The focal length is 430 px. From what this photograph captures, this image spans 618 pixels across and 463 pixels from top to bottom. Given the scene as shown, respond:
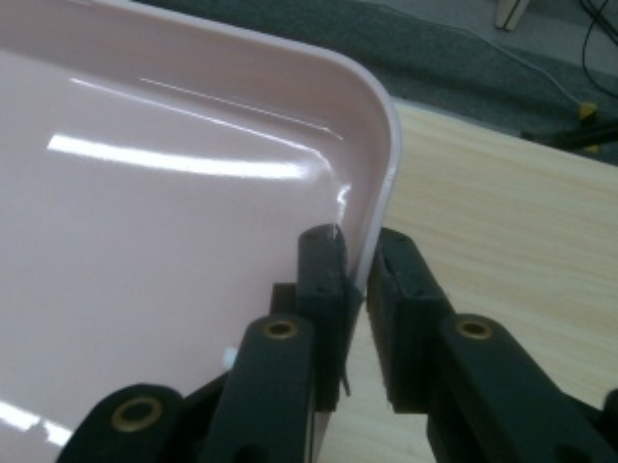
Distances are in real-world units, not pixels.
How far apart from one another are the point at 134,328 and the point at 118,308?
1.1cm

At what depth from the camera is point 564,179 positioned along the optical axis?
30.3 cm

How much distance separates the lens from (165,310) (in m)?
0.160

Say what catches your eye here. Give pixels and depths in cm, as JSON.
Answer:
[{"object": "lid", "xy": [140, 193], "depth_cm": 17.3}]

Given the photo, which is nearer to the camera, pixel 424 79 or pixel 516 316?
pixel 516 316

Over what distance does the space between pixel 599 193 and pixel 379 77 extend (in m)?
1.027

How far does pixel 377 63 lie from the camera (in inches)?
49.58

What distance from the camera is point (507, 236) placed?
277 millimetres

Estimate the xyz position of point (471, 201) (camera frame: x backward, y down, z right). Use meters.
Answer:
(-0.288, -0.021, 0.110)

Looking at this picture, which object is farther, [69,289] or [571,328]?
[571,328]

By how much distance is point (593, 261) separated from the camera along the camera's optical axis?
27.4 centimetres

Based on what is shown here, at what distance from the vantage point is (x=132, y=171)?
17.5 cm

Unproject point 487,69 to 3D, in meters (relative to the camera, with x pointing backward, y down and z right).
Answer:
(-1.284, -0.492, 0.541)

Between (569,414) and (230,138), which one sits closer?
(569,414)

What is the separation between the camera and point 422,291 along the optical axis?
7.8cm

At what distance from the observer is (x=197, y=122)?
0.580ft

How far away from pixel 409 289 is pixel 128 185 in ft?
0.446

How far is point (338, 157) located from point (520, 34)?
4.930 ft
